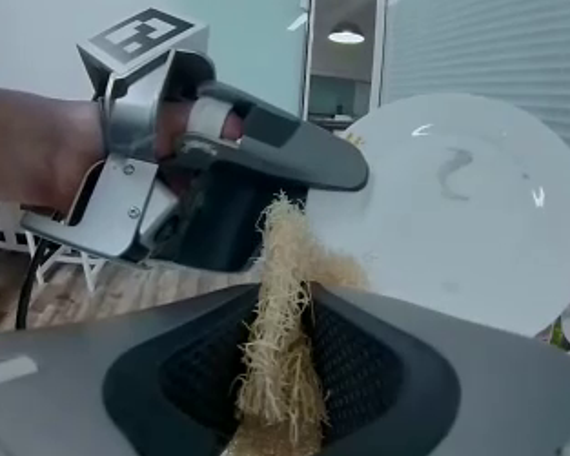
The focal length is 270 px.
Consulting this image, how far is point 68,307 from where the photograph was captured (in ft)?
4.178

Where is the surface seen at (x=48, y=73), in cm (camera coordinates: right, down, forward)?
(-143.6, -80.4, 116.3)

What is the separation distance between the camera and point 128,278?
164.9 cm

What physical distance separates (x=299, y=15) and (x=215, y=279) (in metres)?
1.743

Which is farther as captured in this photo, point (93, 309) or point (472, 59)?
point (93, 309)

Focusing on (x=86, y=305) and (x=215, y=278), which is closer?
(x=86, y=305)

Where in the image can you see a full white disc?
(479,219)

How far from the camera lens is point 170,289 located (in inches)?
63.61

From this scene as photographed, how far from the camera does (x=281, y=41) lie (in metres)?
1.383

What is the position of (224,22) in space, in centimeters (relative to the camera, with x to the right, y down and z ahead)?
(-36.5, -115.0, 126.4)

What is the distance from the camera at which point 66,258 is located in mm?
1563

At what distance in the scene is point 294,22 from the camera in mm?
1345

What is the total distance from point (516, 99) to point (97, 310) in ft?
5.911

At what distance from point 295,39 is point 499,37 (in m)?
1.358

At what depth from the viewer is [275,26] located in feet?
4.381

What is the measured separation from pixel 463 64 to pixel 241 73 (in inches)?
51.12

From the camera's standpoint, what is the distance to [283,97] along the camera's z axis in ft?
5.079

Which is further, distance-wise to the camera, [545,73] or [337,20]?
[337,20]
